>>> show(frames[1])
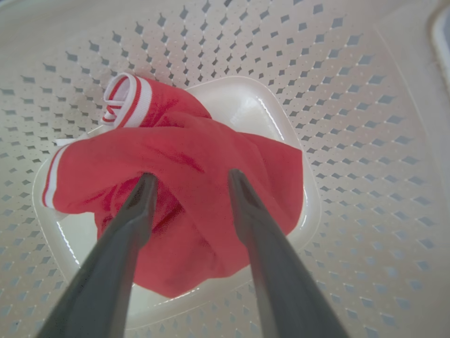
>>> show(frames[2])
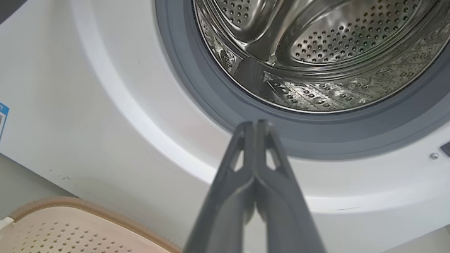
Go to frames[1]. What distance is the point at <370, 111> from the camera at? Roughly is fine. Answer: Approximately 7 inches.
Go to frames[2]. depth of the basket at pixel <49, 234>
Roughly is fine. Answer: Estimated at 18 inches.
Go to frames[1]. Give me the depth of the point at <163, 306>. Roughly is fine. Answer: Maybe 9 inches.
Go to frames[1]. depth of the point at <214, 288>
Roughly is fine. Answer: I'd estimate 9 inches.
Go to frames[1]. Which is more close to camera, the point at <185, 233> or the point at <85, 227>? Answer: The point at <185, 233> is in front.
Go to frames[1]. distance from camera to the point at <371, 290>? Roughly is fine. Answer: It's about 7 inches away.
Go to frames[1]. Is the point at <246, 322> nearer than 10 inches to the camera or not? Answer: yes
